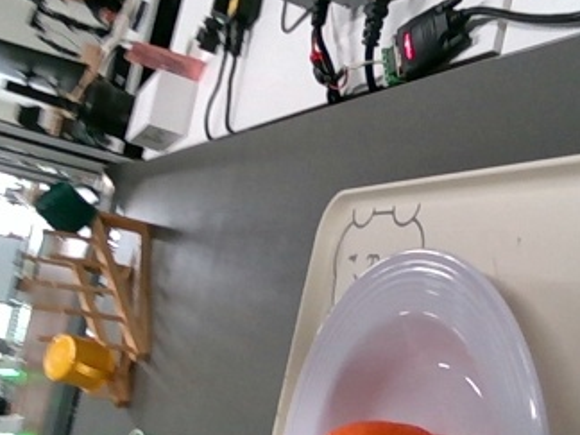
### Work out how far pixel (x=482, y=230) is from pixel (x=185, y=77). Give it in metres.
It's about 0.895m.

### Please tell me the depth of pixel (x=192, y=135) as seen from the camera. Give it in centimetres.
Roughly 110.4cm.

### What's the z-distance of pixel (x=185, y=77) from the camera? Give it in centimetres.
Around 116.3cm.

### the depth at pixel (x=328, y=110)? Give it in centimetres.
58.0cm from the camera.

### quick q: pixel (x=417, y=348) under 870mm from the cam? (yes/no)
Yes.

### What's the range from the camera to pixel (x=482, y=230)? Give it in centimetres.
33.9cm or so.

